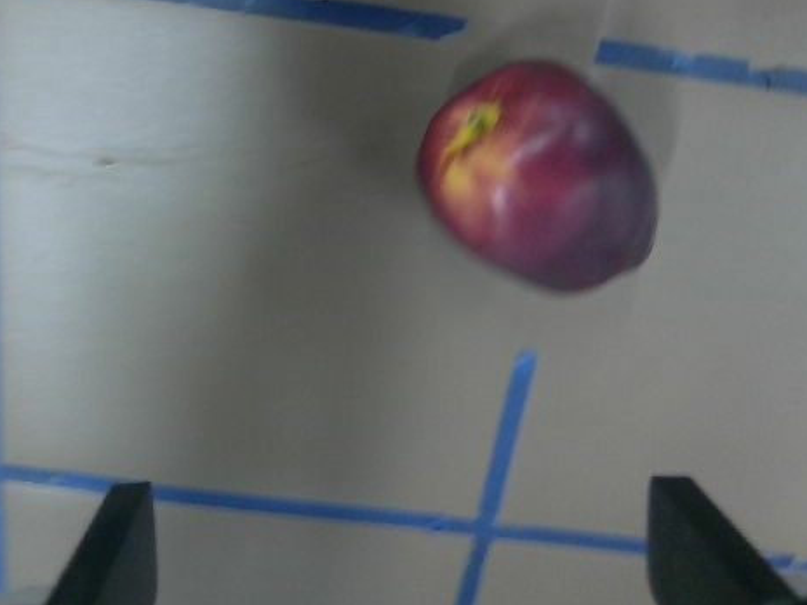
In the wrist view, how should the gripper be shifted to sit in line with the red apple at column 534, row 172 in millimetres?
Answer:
right 57 mm and up 55 mm
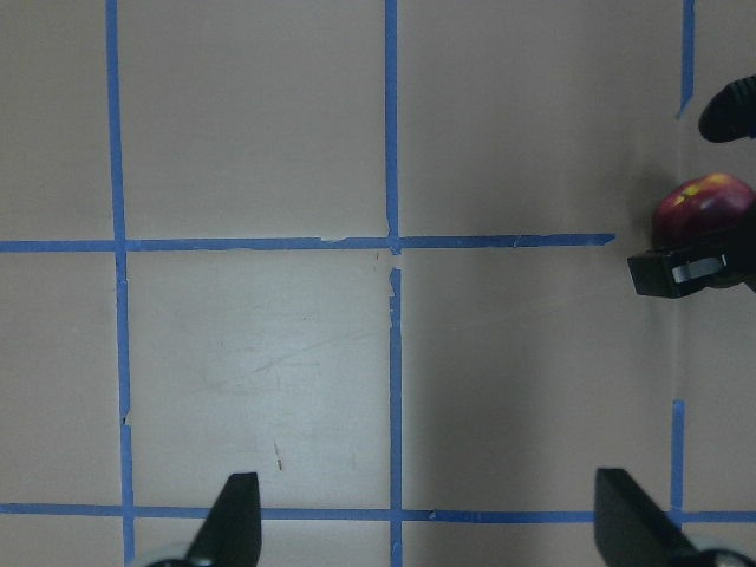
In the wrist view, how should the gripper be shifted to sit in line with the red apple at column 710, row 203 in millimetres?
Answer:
right 221 mm and up 89 mm
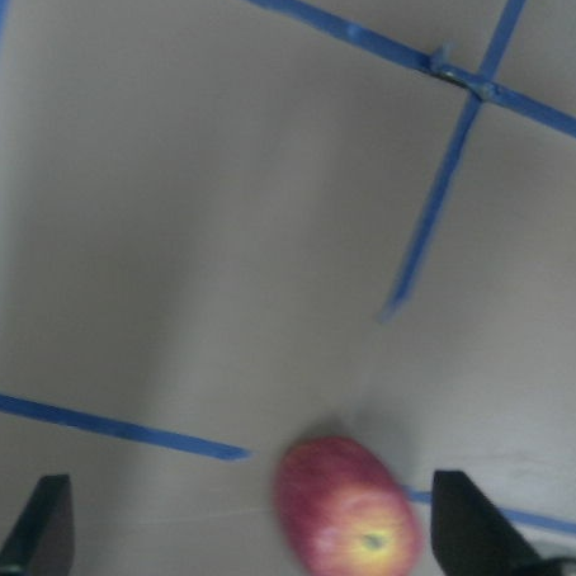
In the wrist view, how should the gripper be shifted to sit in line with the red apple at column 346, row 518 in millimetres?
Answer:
right 58 mm and down 79 mm
